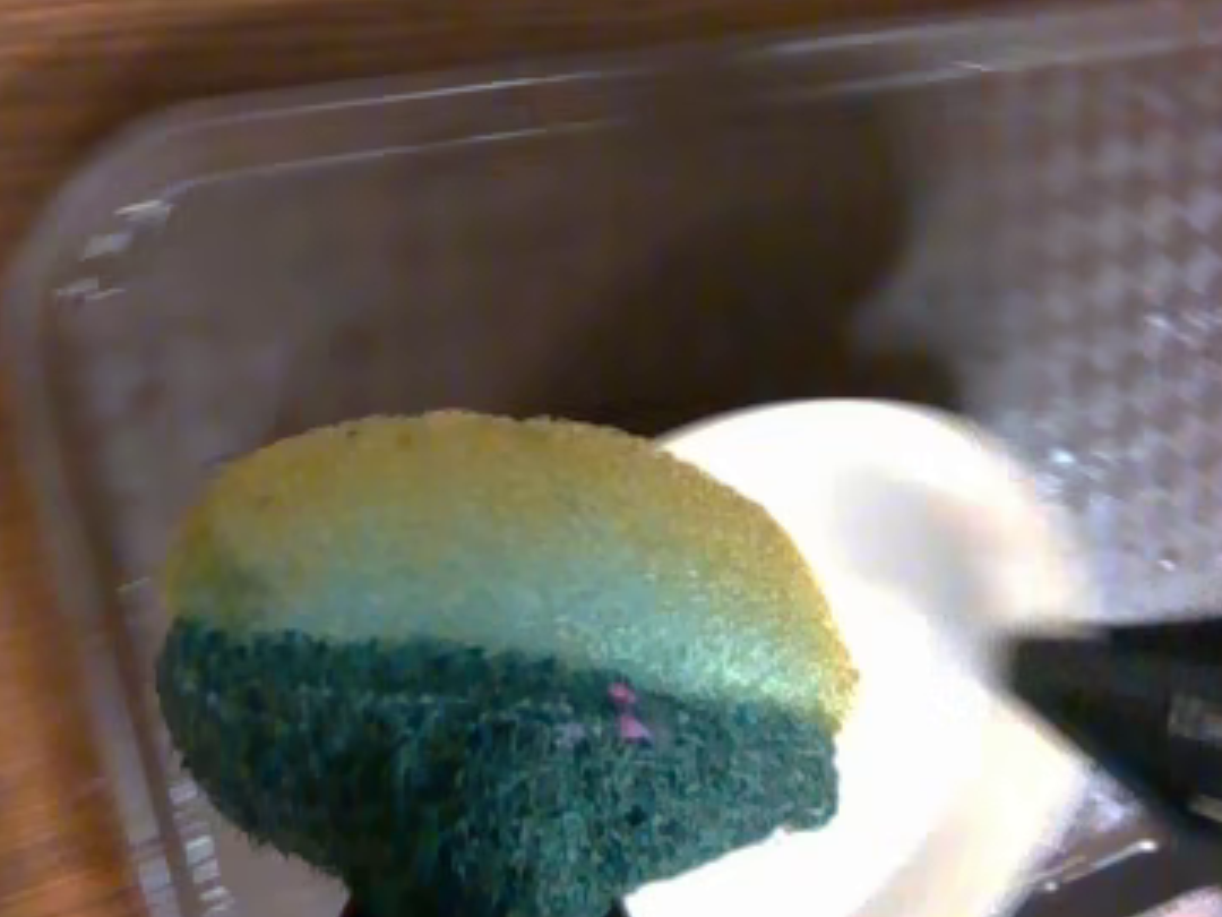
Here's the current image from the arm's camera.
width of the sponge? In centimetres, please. 4.4
